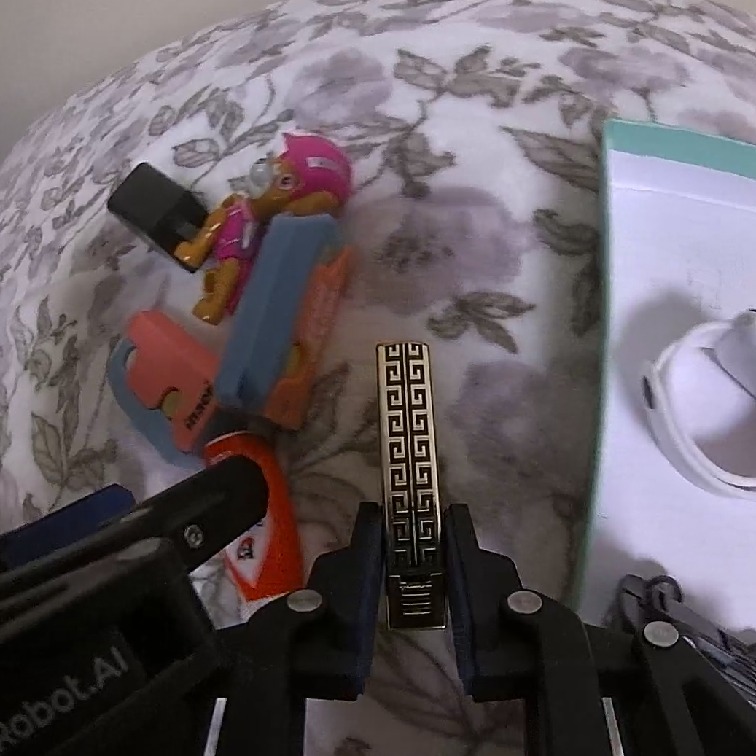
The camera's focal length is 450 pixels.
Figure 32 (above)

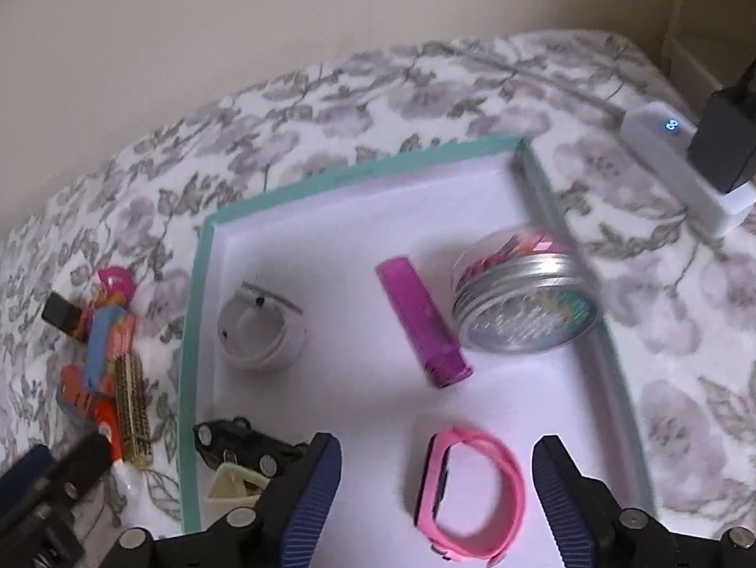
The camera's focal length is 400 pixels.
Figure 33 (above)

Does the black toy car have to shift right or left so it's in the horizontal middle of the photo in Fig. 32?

Left

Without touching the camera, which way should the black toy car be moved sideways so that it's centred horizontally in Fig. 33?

Right

